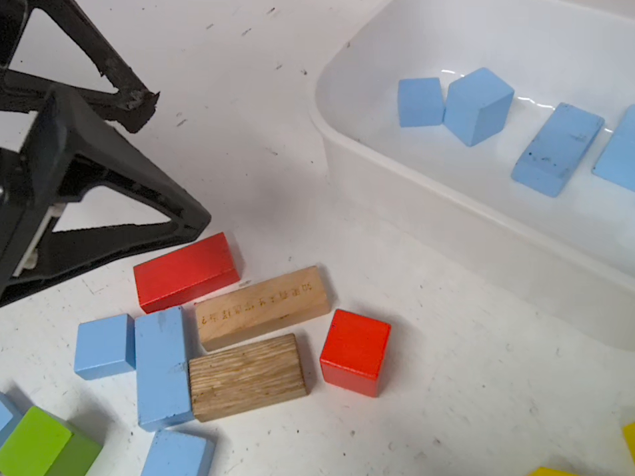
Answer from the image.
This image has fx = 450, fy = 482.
In three-dimensional space, how far apart are the green block near (48,455) and the blue cube near (478,97)?
312 millimeters
With the gripper opened to 70 millimeters, will the blue cube near (478,97) fit between the fingers? Reply YES or NO.
YES
From this vantage point, how far off is the blue cube near (478,97)?
291 millimeters
In this picture, how far from the camera is the green block?
215 millimeters
